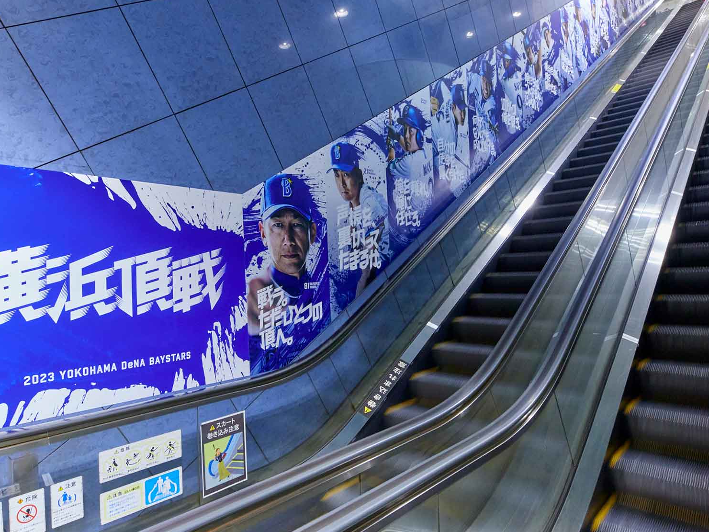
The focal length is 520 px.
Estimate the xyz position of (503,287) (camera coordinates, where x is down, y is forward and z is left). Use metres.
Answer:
(0.19, 4.66, -1.31)

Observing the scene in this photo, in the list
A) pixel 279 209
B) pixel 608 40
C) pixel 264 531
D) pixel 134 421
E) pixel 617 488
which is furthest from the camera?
pixel 608 40

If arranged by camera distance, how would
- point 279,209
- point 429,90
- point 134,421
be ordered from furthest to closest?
point 429,90
point 279,209
point 134,421

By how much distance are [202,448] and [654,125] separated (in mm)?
4764

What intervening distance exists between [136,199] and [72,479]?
1.63m

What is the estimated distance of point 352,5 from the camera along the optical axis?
494 centimetres

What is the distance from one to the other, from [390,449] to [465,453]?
1.96ft

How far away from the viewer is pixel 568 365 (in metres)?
2.44

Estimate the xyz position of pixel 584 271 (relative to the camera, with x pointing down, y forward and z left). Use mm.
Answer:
(38, 3406, -1473)

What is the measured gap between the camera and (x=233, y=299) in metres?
3.72

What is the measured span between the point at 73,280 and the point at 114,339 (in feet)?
1.37

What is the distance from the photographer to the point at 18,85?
281 cm

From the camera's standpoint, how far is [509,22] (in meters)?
7.28

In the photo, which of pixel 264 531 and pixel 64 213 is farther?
pixel 64 213

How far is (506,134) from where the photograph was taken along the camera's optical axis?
6988mm

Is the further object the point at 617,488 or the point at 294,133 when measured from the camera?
the point at 294,133

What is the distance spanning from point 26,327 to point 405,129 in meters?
3.84

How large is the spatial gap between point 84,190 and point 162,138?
661 mm

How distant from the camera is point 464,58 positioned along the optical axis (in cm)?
628

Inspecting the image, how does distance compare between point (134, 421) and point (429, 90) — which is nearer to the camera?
point (134, 421)

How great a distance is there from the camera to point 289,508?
186 centimetres

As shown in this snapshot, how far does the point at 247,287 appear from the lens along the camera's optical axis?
3.83 m

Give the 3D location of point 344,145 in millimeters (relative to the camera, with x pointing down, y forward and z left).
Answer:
(-1069, 4661, 90)
